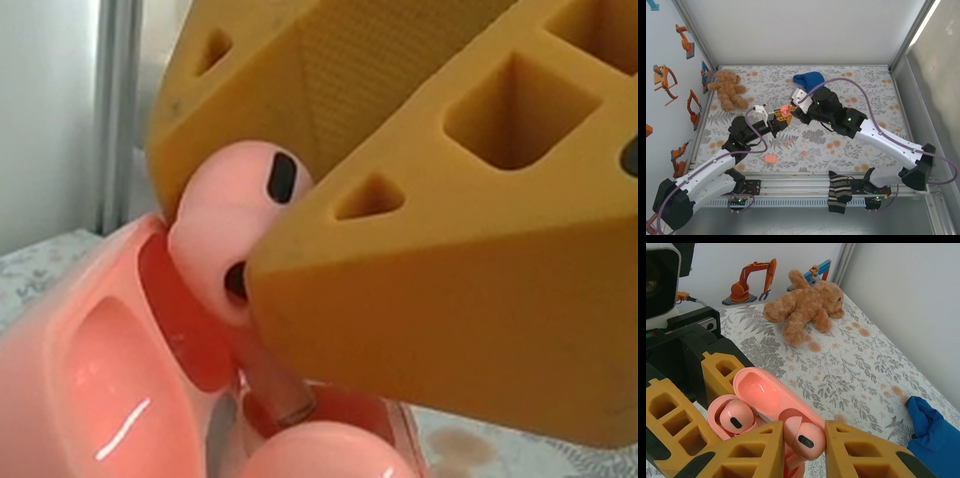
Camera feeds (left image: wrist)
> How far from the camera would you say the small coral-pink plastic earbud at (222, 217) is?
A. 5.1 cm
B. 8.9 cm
B
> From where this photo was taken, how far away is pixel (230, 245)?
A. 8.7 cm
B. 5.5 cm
A
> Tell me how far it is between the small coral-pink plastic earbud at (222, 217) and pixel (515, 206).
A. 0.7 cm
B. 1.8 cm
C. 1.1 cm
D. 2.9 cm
D
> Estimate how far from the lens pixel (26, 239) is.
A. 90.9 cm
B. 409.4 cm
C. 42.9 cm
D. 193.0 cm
A
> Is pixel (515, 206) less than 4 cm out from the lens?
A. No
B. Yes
A
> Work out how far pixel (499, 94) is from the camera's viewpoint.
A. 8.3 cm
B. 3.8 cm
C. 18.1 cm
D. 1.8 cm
A
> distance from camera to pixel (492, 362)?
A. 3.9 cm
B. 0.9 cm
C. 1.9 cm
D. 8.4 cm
D
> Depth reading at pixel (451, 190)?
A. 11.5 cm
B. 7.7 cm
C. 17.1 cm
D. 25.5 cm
B
